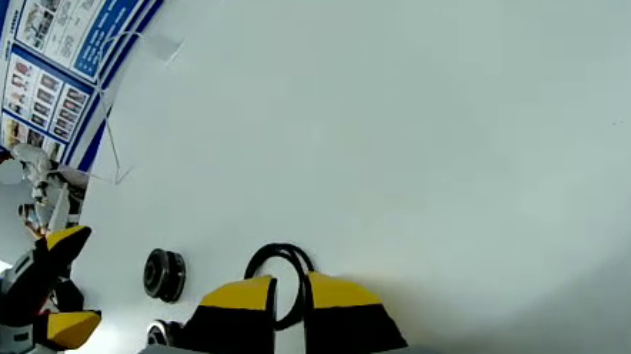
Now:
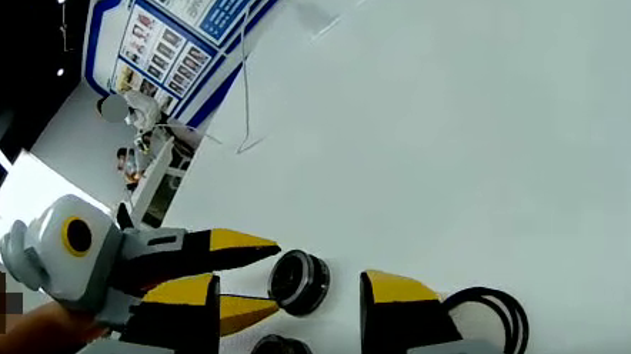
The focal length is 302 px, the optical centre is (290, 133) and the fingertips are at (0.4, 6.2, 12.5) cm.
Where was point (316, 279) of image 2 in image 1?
[172, 269]
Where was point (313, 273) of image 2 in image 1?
[169, 264]
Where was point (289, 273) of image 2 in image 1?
[152, 268]
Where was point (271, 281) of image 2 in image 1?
[144, 278]
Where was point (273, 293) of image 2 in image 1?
[147, 287]
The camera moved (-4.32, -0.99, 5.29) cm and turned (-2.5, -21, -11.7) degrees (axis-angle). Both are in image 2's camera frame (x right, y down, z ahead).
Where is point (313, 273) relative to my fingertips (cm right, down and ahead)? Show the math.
Same point in image 1: (169, 264)
Lens distortion: large, but it has little effect on this depth
With the camera's turn undone = (169, 264) rotated by (2.5, 21, 11.7) degrees = (266, 225)
Disparity in y = 225 − 273 = -48 px
Pixels from centre = 225 − 133 = 92 px
Depth = (focal length × move down − pixels from centre × move ahead) / disparity = (302 × (-0.99) − 92 × 5.29) / (-48) = (-298.98 − 486.68) / (-48) = -785.66 / (-48) = 16.4 cm
Right of the camera ≈ 1.4 cm
Down from the camera ≈ 8.2 cm
Offset = (right, down, depth) − fingertips = (1.4, 8.2, 16.4) − (0.4, 6.2, 12.5) = (1.0, 2.0, 3.9) cm
Between the fingers? no
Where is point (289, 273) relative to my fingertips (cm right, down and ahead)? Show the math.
Same point in image 1: (152, 268)
Lens distortion: too large to triangulate
Depth ≈ 17.5 cm
Right of the camera ≈ -0.1 cm
Down from the camera ≈ 8.8 cm
Offset = (right, down, depth) − fingertips = (-0.1, 8.8, 17.5) − (0.4, 6.2, 12.5) = (-0.5, 2.6, 5.0) cm
Between the fingers? no
